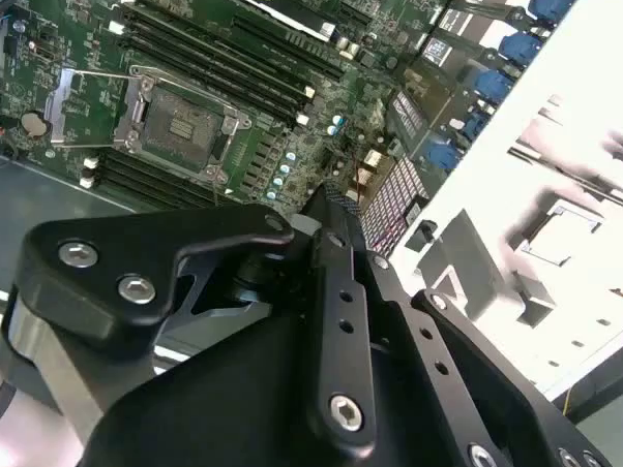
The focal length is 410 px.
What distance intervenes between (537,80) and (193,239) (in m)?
0.160

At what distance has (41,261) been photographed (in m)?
0.068

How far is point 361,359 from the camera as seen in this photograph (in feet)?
0.258

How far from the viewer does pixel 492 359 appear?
0.342 ft

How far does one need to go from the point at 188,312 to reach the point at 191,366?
3.1 centimetres

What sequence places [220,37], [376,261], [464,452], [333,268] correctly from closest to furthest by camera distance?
[464,452]
[333,268]
[376,261]
[220,37]

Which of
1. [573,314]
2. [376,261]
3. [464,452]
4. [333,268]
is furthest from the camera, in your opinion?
[573,314]

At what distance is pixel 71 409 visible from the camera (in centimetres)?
6.7

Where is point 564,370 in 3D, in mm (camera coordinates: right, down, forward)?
(317, 172, 514)

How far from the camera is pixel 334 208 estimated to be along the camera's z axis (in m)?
0.154

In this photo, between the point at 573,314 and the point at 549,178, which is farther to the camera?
the point at 573,314

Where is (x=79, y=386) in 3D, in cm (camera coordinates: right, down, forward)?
(-3.7, 2.5, 6.5)

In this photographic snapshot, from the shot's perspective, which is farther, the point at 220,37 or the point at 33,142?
the point at 33,142

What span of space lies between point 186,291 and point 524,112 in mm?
162

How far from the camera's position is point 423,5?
0.290 m

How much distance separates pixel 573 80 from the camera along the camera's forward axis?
12.96 inches

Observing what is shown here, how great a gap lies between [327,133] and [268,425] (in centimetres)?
29.9

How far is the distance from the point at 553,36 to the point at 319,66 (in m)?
0.179

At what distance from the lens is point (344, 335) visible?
0.083 meters

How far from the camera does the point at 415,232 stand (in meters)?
0.214

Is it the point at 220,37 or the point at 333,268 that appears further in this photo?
the point at 220,37

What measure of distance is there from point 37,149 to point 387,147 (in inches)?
11.95

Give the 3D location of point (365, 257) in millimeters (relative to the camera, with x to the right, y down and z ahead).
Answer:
(17, 8, 130)
